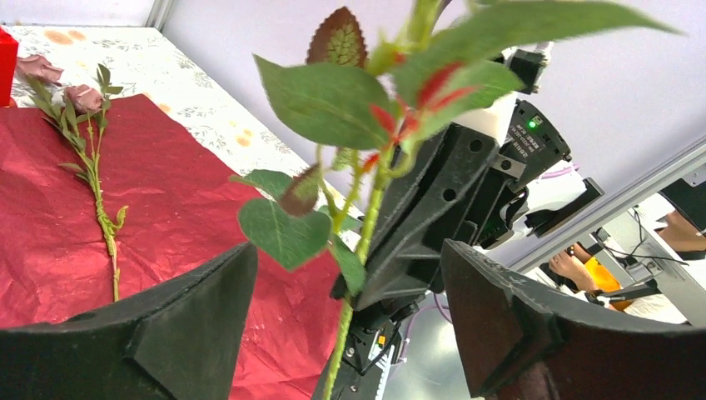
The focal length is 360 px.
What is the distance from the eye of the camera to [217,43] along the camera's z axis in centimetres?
84.2

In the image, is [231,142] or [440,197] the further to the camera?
[231,142]

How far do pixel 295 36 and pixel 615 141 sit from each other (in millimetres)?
690

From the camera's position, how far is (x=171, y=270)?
0.478 meters

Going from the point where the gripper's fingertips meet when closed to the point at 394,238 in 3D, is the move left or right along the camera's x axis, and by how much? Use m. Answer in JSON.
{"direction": "right", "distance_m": 0.022}

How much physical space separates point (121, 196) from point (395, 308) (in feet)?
1.418

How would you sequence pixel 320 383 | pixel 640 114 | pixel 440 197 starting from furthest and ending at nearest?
pixel 640 114
pixel 320 383
pixel 440 197

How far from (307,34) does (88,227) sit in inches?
22.29

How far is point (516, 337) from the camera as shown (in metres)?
0.079

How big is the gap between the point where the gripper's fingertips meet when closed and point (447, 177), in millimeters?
80

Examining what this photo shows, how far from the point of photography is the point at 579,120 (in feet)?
2.266

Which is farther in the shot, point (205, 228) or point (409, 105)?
point (205, 228)

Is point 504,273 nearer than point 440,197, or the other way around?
point 504,273

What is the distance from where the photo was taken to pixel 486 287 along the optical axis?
9.7 centimetres

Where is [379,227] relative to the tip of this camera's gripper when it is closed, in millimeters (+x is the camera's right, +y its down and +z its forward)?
(15, -6, 37)

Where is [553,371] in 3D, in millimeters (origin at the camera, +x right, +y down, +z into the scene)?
(36, 31, 65)

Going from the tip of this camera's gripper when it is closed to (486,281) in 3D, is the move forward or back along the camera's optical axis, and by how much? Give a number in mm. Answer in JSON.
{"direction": "back", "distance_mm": 53}

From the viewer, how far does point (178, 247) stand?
1.662ft

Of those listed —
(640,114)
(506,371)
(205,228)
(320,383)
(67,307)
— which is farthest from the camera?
(640,114)

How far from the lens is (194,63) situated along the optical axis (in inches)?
33.41

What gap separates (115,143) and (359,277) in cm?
56.0

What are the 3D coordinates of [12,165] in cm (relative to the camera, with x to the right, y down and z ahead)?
(-41.1, -4.6, 42.6)

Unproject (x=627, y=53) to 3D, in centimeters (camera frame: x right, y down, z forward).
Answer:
(48.2, -26.5, 62.6)

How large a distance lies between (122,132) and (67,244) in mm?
239

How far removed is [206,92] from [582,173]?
82.9 centimetres

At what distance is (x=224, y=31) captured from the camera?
0.825 metres

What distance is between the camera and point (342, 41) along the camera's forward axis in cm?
10.0
